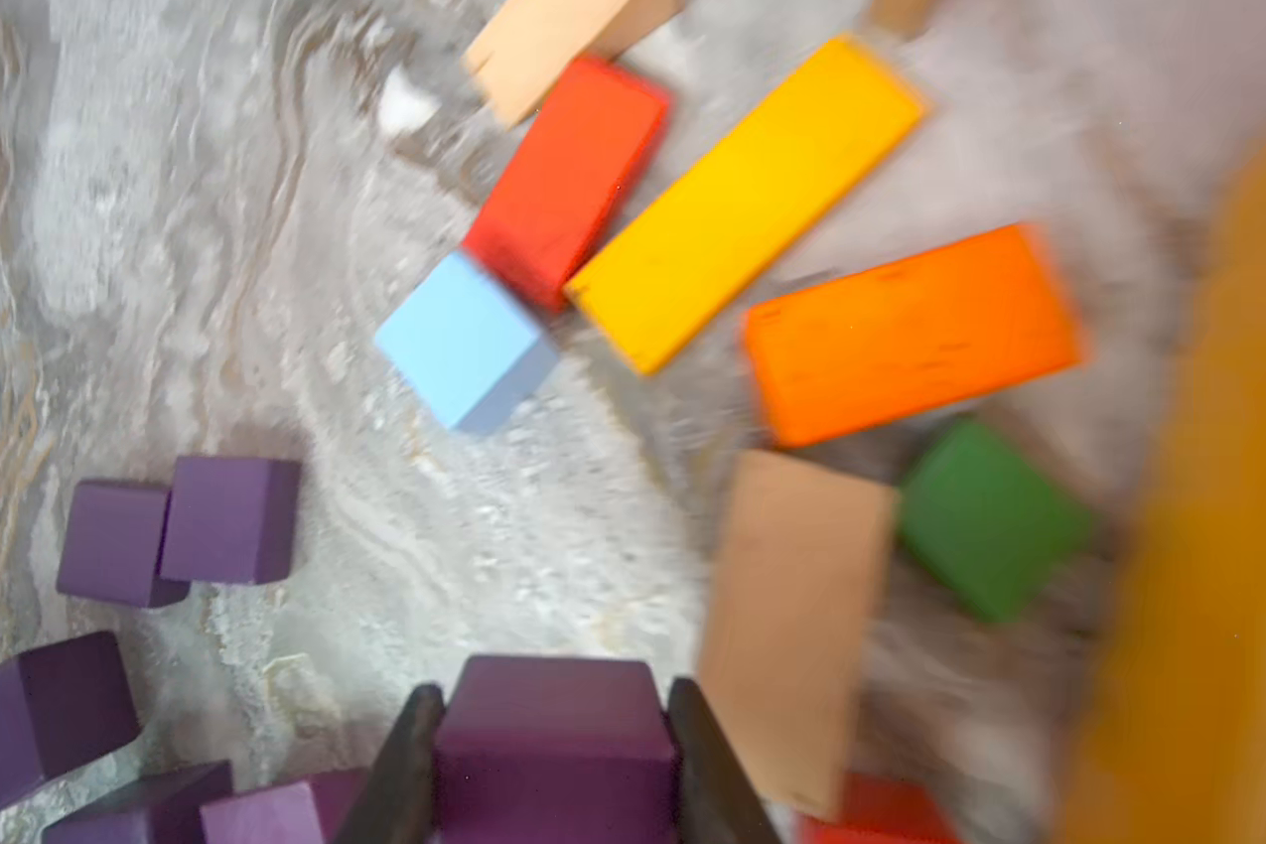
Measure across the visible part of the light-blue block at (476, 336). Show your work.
Actual span ≈ 3.0 cm
Endpoints: (419, 394), (514, 299)
Span in pixels = √((514 - 419)² + (394 - 299)²) = 134 px
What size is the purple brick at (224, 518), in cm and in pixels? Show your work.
Actual span ≈ 3.3 cm
Endpoints: (169, 513), (293, 526)
Span in pixels = √((293 - 169)² + (526 - 513)²) = 125 px
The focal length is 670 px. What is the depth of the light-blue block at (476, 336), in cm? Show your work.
Distance from the camera = focal length × actual span / span in pixels = 670 × 3.0 / 134 = 15.0 cm
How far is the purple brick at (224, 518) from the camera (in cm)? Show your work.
Distance from the camera = focal length × actual span / span in pixels = 670 × 3.3 / 125 = 17.7 cm
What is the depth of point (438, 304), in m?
0.159
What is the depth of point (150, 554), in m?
0.179
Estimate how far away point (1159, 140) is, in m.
0.162
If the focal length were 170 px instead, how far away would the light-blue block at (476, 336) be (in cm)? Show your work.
Distance from the camera = focal length × actual span / span in pixels = 170 × 3.0 / 134 = 3.8 cm
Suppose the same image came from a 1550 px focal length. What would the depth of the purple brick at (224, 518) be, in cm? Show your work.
Distance from the camera = focal length × actual span / span in pixels = 1550 × 3.3 / 125 = 40.9 cm
